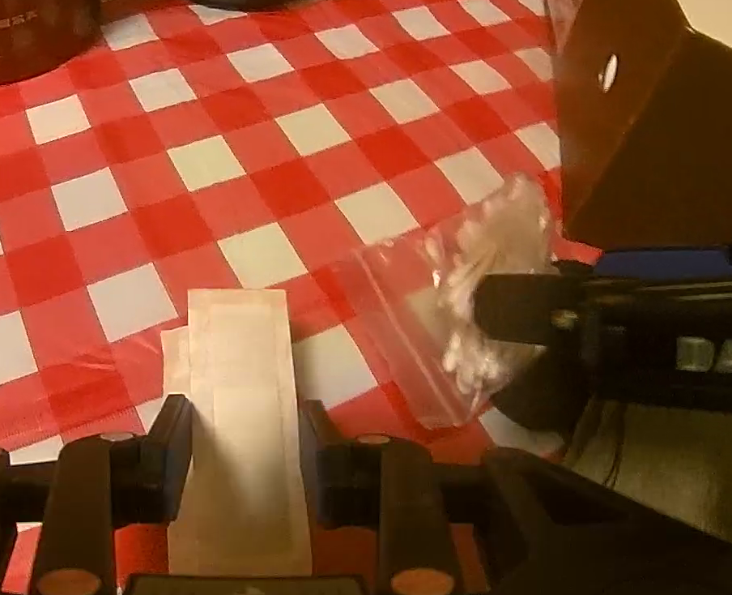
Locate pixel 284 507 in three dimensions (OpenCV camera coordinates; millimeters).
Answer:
(-19, 53, 144)

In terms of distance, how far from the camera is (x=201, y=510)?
139 millimetres

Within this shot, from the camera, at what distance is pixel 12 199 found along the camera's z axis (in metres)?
0.220

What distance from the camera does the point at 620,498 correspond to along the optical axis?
0.083m

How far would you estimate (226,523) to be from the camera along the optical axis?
13.9 cm

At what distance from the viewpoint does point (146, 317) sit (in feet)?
0.683

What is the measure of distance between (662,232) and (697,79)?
0.273 feet

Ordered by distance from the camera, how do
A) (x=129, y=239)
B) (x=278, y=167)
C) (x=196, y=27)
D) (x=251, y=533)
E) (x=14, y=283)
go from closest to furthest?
(x=251, y=533)
(x=14, y=283)
(x=129, y=239)
(x=278, y=167)
(x=196, y=27)

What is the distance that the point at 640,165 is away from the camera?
0.733ft

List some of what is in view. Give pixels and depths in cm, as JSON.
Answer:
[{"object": "white packet", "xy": [240, 398], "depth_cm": 15.4}]

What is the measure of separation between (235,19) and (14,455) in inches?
10.11

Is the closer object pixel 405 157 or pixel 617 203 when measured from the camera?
pixel 617 203

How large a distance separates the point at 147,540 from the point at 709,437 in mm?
214

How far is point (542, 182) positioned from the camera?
28.3 centimetres

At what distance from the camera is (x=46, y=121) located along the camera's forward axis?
24.6 cm

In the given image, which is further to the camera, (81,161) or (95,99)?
(95,99)

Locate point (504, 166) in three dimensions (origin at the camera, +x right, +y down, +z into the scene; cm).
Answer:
(6.9, -6.2, 28.4)

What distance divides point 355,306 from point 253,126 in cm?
10.3
